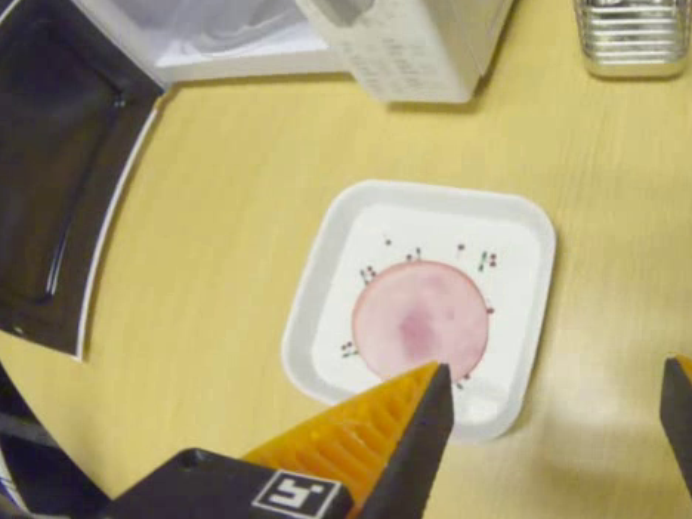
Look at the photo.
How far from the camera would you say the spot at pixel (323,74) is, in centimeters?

In this image, the depth of the spot at pixel (323,74) is roughly 40 cm.

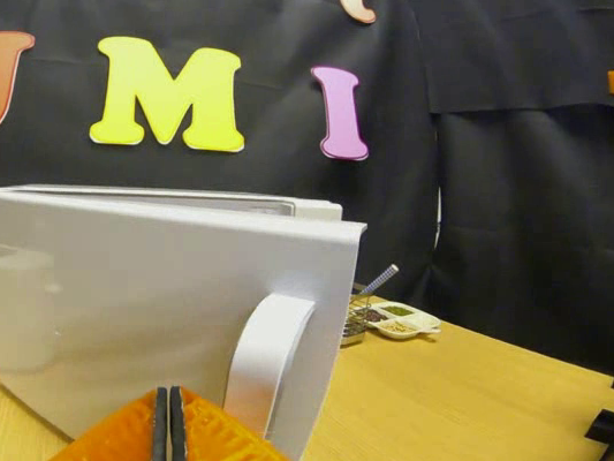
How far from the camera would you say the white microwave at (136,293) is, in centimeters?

In this image, the depth of the white microwave at (136,293) is roughly 16 cm.

